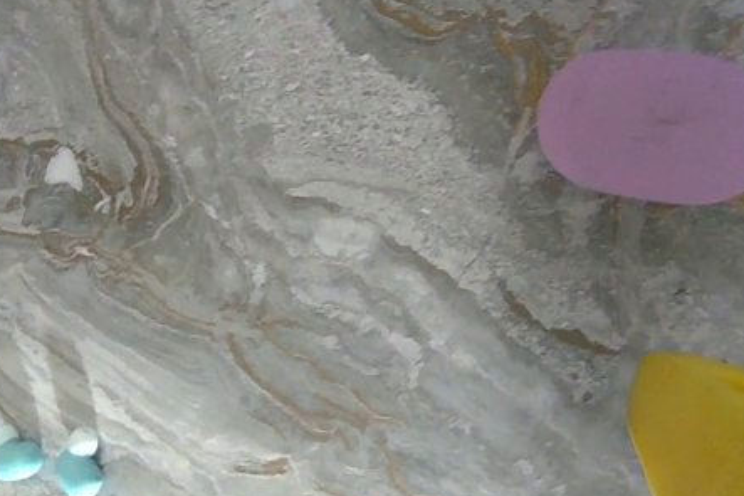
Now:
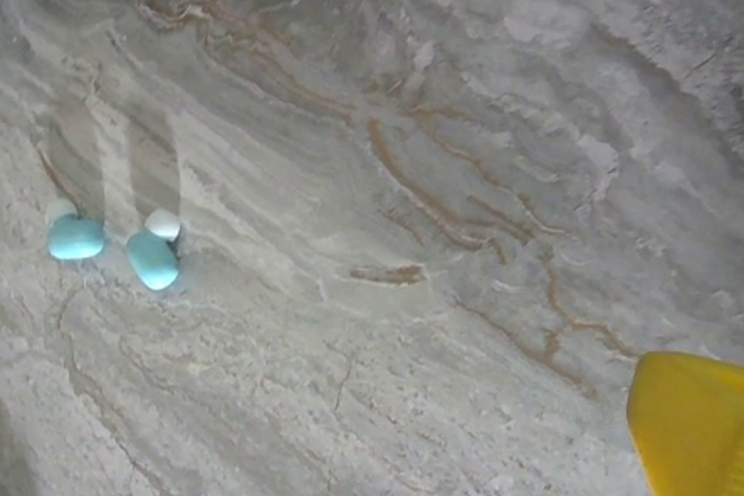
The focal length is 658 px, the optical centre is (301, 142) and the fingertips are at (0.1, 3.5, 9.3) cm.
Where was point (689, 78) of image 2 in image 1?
[463, 275]
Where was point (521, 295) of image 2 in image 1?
[368, 476]
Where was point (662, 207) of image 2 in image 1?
[463, 390]
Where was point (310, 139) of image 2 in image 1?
[185, 354]
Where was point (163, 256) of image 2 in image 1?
[85, 472]
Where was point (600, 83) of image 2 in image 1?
[396, 286]
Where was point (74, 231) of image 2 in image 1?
[13, 456]
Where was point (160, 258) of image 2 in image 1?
[81, 474]
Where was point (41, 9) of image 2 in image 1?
out of view
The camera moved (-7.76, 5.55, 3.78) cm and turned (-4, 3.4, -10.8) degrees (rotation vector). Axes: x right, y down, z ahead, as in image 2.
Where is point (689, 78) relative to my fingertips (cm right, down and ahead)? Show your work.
Same point in image 1: (463, 275)
Lens distortion: small
With the camera's turn undone = (463, 275) rotated by (4, -3.4, 10.8) degrees = (398, 250)
Parallax in x = 398 - 689 = -291 px
Pixels from centre = 398 - 301 = 97 px
Depth = (focal length * move right - pixels from centre * move ahead) / parallax = (658 * (-7.76) - 97 * 3.78) / (-291) = (-5106.08 - 366.66) / (-291) = -5472.74 / (-291) = 18.8 cm
Right of the camera = (x - centre x) * depth / focal length = (689 - 301) * 18.8 / 658 = 11.1 cm
Down from the camera = (y - centre y) * depth / focal length = (78 - 142) * 18.8 / 658 = -1.8 cm
From the fingertips = (right, down, depth) - fingertips = (11.1, -1.8, 18.8) - (0.1, 3.5, 9.3) = (11.0, -5.3, 9.5) cm
Would the fingertips close on that exact spot? no
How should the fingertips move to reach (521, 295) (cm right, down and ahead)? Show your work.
Same point in image 1: (368, 476)
Lens distortion: small
With the camera's turn undone = (368, 476) rotated by (4, -3.4, 10.8) degrees = (270, 423)
Parallax in x = 270 - 521 = -251 px
Pixels from centre = 270 - 301 = -31 px
Depth = (focal length * move right - pixels from centre * move ahead) / parallax = (658 * (-7.76) - (-31) * 3.78) / (-251) = (-5106.08 - (-117.18)) / (-251) = -4988.9 / (-251) = 19.9 cm
Right of the camera = (x - centre x) * depth / focal length = (521 - 301) * 19.9 / 658 = 6.7 cm
Down from the camera = (y - centre y) * depth / focal length = (295 - 142) * 19.9 / 658 = 4.6 cm
From the fingertips = (right, down, depth) - fingertips = (6.7, 4.6, 19.9) - (0.1, 3.5, 9.3) = (6.6, 1.1, 10.6) cm
Would the fingertips close on that exact spot? no
